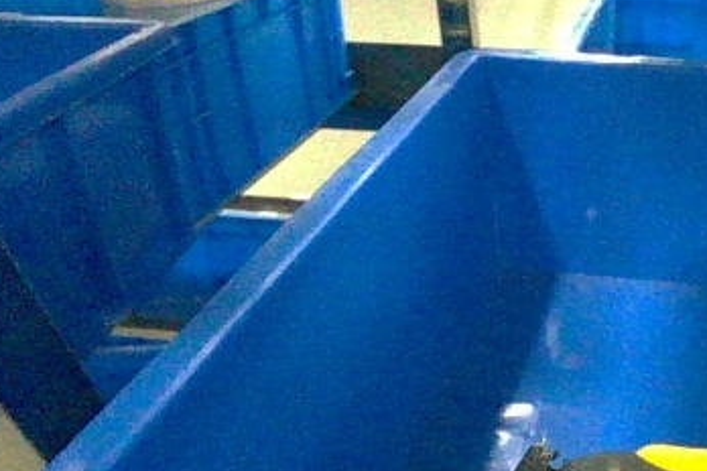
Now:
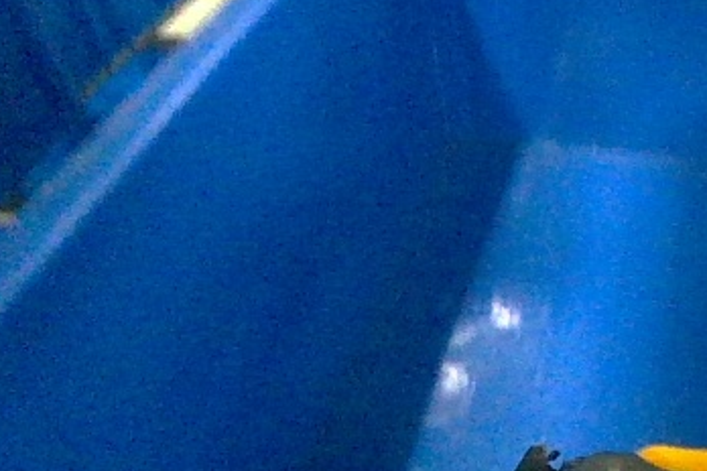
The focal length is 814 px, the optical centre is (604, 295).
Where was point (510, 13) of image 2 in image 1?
[557, 168]
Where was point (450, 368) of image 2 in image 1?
[505, 436]
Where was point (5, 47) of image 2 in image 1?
[152, 189]
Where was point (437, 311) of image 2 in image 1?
[495, 395]
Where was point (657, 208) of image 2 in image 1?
[672, 322]
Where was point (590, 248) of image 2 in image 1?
[618, 351]
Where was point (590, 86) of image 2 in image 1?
[617, 226]
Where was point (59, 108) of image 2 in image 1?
[179, 241]
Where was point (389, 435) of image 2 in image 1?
out of view
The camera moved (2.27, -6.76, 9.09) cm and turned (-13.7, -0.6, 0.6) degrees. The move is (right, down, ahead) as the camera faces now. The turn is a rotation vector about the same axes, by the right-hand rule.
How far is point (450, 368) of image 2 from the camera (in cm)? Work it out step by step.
Same point in image 1: (505, 436)
Lens distortion: small
Corrected for the turn = (505, 436) rotated by (13.7, 0.6, -0.6) degrees = (515, 241)
Disparity in y = 241 - 368 = -127 px
Pixels from centre = 241 - 295 = -54 px
Depth = (focal length * move down - pixels from centre * move ahead) / disparity = (814 * (-6.76) - (-54) * 9.09) / (-127) = (-5502.64 - (-490.86)) / (-127) = -5011.78 / (-127) = 39.5 cm
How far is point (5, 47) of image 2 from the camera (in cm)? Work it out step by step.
Same point in image 1: (152, 189)
Lens distortion: too large to triangulate
Depth by eye ≈ 47.2 cm
